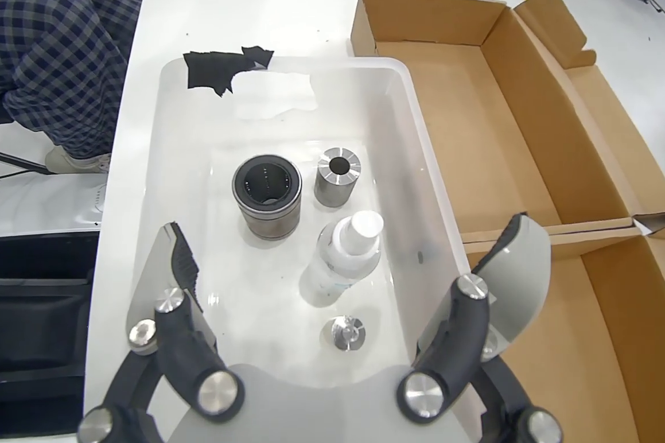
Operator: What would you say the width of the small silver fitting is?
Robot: 2.5cm
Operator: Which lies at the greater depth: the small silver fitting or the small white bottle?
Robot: The small silver fitting
